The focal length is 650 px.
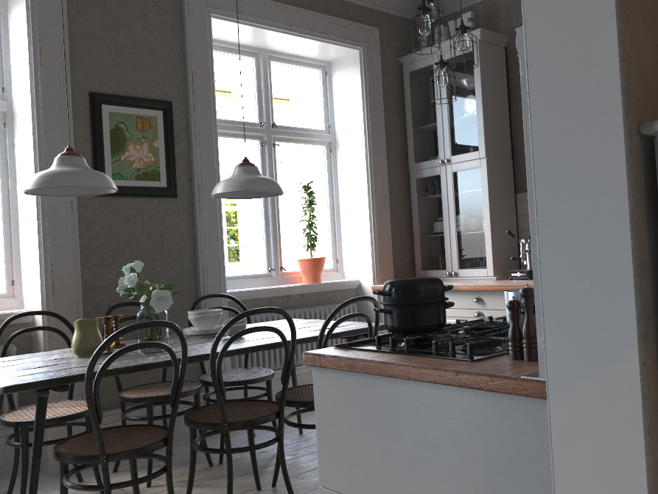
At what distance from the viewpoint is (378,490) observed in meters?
1.57

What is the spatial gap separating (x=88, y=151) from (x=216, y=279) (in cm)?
112

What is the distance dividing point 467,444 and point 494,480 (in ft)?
0.29

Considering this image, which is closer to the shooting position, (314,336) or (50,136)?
(314,336)

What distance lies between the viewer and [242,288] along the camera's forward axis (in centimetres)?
492

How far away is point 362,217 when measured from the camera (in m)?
5.33

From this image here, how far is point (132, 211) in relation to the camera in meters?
4.02

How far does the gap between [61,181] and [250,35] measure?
8.30ft

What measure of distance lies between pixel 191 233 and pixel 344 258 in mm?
1626

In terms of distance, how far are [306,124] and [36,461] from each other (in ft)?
26.2

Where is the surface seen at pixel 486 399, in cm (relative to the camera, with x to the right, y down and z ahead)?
(32, 31, 131)

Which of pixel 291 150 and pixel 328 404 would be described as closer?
pixel 328 404

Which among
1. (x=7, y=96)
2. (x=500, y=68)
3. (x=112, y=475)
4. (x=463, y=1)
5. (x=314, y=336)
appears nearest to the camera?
(x=314, y=336)

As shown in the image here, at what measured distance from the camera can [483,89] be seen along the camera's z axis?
193 inches

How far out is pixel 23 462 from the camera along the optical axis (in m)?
3.02

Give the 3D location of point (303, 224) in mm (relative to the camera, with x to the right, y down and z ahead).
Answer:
(-385, -337, 9823)

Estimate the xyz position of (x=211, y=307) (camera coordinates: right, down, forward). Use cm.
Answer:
(-77, 39, 430)

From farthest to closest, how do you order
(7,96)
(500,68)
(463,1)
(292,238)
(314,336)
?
(292,238)
(463,1)
(500,68)
(7,96)
(314,336)

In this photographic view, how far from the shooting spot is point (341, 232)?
554cm

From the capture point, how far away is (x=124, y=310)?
156 inches

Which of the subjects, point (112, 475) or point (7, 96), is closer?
point (112, 475)

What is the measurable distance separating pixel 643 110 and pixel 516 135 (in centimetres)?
426

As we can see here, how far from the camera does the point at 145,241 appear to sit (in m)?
4.07
